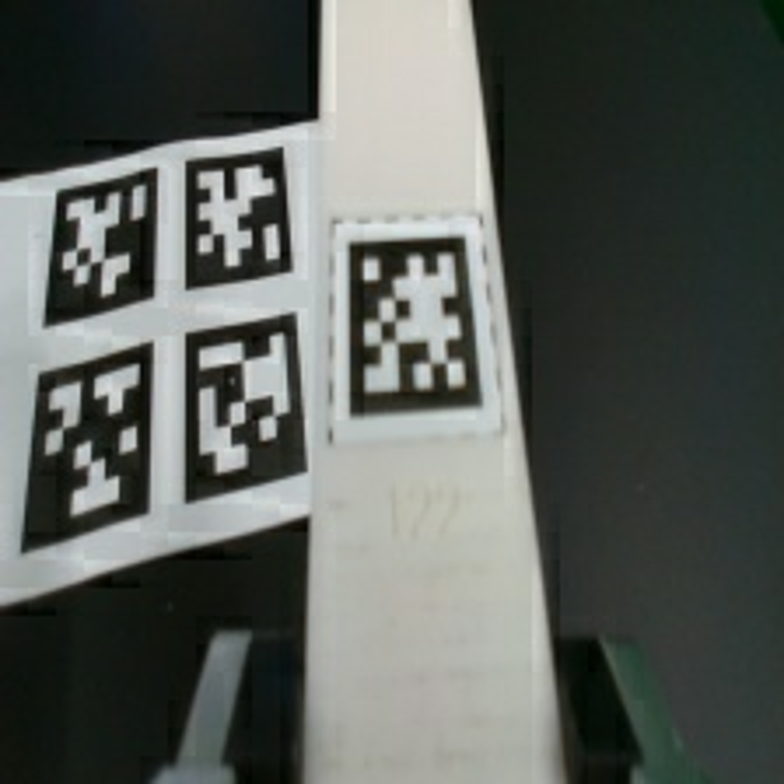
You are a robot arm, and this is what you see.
Query: Teleop here, how wide is the square black-and-white tag seen at <92, 432> so I can set the jaws?
1. 2.7 centimeters
2. 1.6 centimeters
3. 4.6 centimeters
Result: 3. 4.6 centimeters
